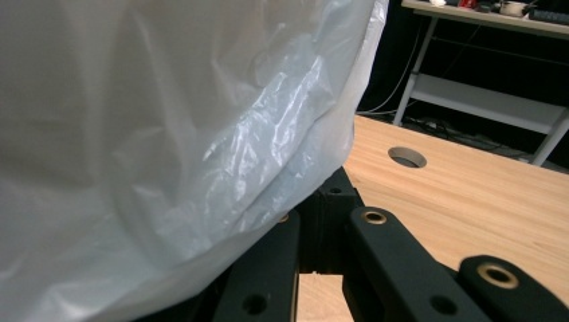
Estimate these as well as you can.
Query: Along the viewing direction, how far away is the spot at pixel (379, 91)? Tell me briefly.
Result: It's about 1.93 metres away.
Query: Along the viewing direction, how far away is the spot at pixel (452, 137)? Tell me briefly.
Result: It's about 1.81 metres away.
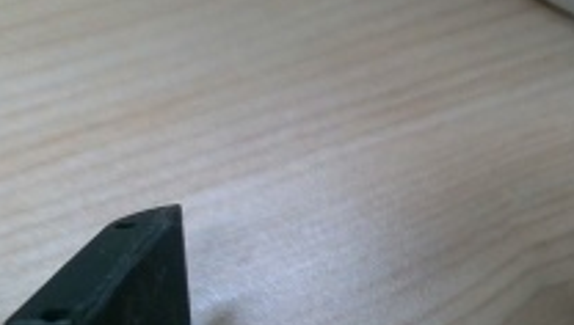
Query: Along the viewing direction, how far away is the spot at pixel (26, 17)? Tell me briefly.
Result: It's about 0.16 metres away.
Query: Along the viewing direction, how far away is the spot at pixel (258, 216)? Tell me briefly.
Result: It's about 0.12 metres away.
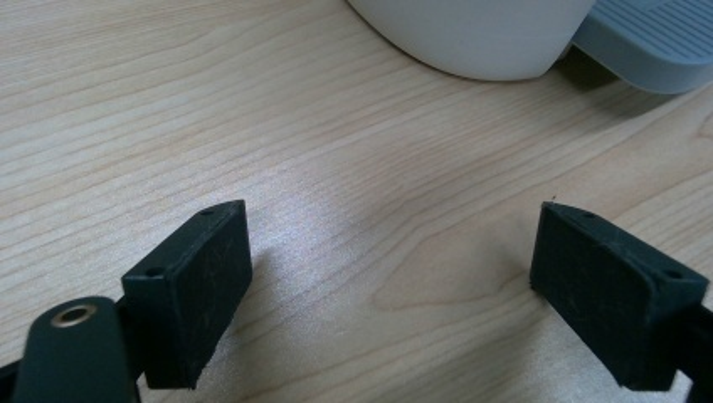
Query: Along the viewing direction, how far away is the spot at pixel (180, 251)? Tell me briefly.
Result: It's about 0.07 metres away.
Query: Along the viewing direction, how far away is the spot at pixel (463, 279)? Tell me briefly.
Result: It's about 0.10 metres away.
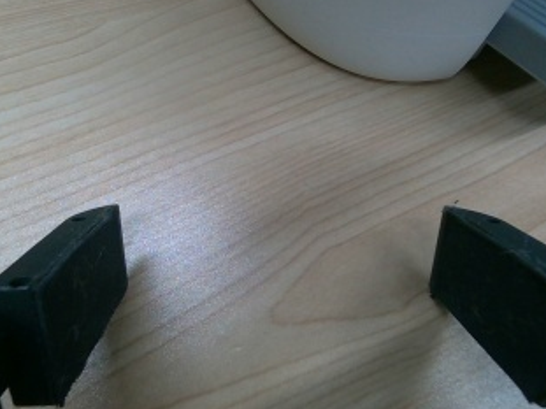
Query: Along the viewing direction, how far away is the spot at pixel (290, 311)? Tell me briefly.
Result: It's about 0.10 metres away.
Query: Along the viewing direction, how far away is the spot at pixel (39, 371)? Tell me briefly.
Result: It's about 0.06 metres away.
